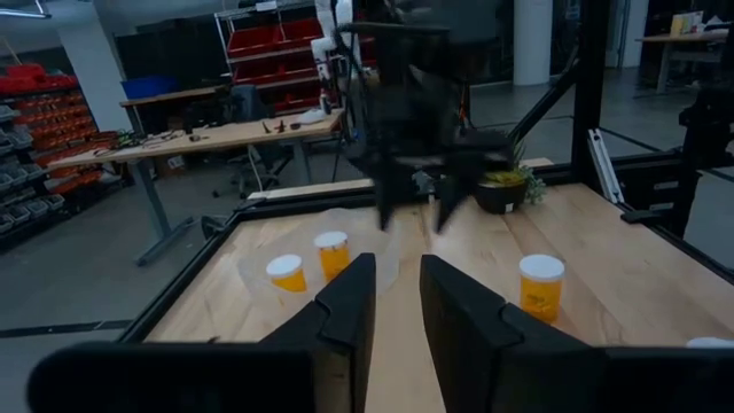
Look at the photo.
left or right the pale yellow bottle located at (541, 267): right
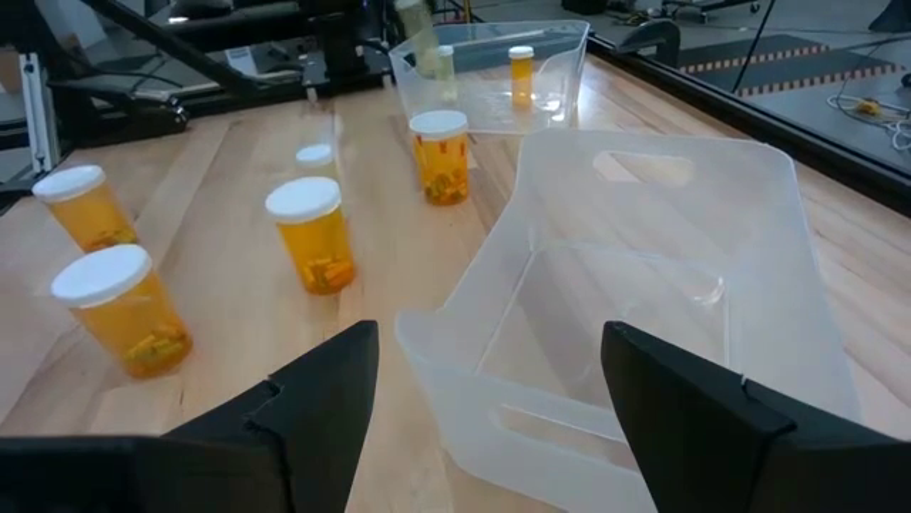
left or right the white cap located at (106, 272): left
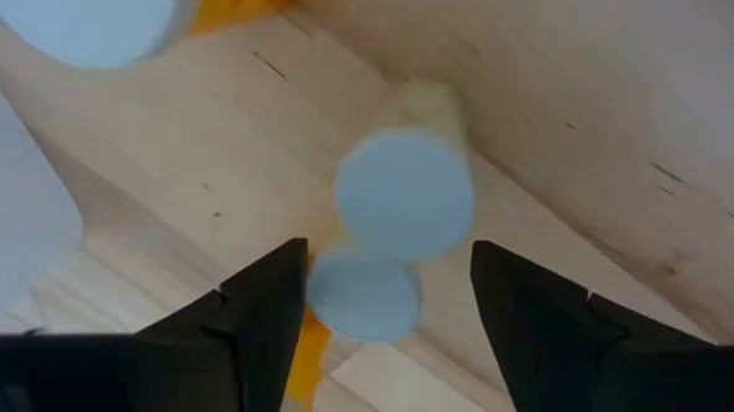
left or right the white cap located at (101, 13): left
